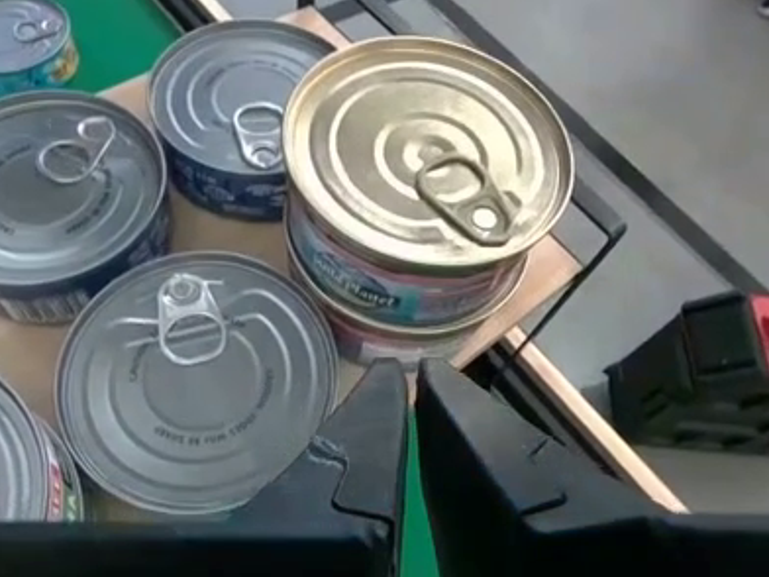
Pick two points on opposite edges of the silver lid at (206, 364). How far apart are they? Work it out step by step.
Actual span ≈ 8.3 cm
Endpoints: (103, 485), (282, 276)
Span in pixels = sqrt((282 - 103)^2 + (485 - 276)^2) = 275 px
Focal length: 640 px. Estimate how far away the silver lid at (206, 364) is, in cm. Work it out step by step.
Distance from the camera = focal length * actual span / span in pixels = 640 * 8.3 / 275 = 19.3 cm
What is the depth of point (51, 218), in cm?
21.8
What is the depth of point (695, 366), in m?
0.985
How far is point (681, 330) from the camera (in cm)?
103.1
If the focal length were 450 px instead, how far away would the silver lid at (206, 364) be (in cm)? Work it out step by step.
Distance from the camera = focal length * actual span / span in pixels = 450 * 8.3 / 275 = 13.6 cm
